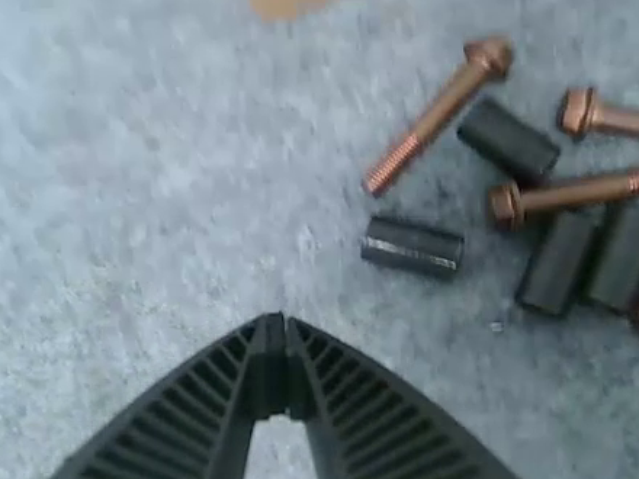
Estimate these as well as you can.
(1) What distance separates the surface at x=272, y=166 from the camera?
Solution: 10.2 inches.
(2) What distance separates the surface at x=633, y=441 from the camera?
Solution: 8.5 inches.
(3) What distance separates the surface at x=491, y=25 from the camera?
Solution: 10.2 inches.
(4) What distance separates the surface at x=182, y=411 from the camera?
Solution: 4.0 inches.
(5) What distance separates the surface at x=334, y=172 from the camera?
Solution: 10.0 inches.
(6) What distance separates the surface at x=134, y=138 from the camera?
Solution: 10.8 inches.
